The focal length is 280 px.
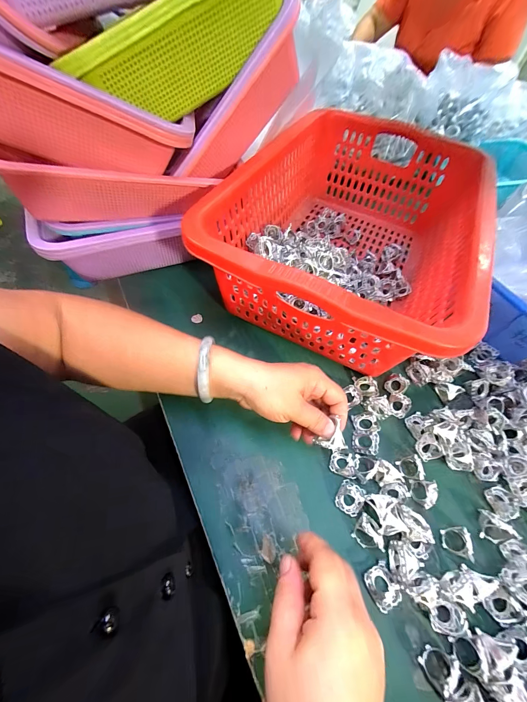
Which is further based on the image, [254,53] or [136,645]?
[254,53]

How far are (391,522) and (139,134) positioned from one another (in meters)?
0.45

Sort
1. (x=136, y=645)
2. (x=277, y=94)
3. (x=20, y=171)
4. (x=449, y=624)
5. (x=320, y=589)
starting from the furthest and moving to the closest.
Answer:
(x=277, y=94)
(x=20, y=171)
(x=449, y=624)
(x=320, y=589)
(x=136, y=645)

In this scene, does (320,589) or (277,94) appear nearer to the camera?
(320,589)

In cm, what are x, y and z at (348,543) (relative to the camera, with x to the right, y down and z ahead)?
(8.4, 19.0, 27.3)

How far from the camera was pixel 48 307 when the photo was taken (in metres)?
0.25

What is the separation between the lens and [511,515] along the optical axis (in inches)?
11.53

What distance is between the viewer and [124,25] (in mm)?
233

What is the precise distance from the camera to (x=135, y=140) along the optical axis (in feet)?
0.93

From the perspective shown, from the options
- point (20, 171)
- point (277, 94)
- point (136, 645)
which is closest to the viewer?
point (136, 645)

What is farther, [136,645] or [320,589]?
[320,589]

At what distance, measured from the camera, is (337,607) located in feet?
0.55

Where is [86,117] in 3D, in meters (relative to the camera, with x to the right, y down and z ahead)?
(-0.166, -0.219, 0.259)

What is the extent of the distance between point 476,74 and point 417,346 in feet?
2.42

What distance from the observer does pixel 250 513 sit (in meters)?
0.28

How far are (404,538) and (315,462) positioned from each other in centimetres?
10.4

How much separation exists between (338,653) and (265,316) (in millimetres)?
306

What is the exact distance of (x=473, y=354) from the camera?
15.76 inches

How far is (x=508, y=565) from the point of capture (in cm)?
26.8

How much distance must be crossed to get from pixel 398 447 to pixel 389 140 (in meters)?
0.62

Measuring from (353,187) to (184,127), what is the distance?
0.40 meters

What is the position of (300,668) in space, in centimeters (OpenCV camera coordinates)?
(2.0, 17.5, 15.3)

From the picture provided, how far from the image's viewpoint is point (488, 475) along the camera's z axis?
1.027ft
